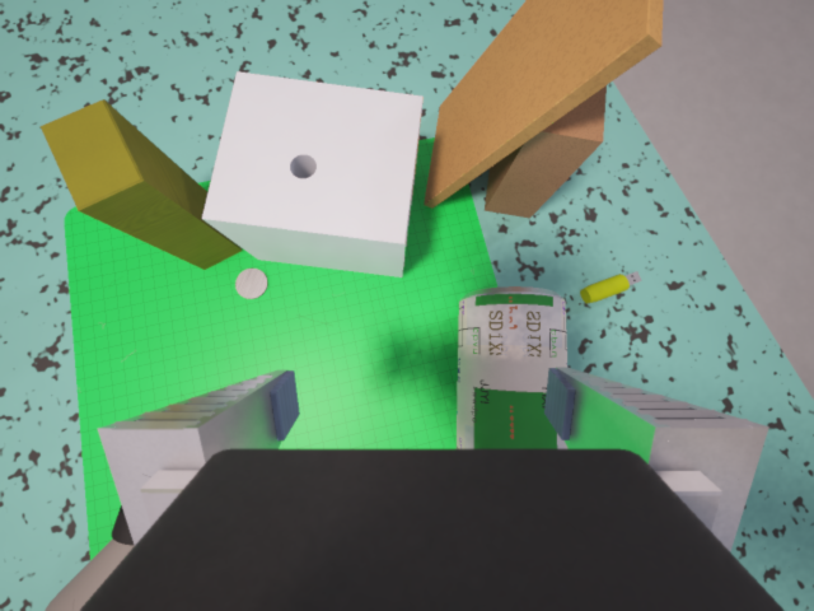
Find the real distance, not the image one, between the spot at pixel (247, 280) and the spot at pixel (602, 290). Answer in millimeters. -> 264 millimetres
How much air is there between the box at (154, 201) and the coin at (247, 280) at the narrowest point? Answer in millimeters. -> 15 millimetres
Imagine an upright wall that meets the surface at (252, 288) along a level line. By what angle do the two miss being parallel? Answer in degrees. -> 90°
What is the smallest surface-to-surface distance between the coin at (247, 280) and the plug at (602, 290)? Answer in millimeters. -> 237 millimetres
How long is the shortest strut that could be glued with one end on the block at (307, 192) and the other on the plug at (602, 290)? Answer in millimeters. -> 137 millimetres
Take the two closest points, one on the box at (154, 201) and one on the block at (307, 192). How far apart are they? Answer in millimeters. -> 12 millimetres
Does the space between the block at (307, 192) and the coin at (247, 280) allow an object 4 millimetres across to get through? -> Yep
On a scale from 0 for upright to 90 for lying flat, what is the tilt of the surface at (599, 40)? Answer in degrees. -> 24°
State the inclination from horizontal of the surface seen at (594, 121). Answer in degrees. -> 0°
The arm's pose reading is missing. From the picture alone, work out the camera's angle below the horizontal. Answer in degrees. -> 80°
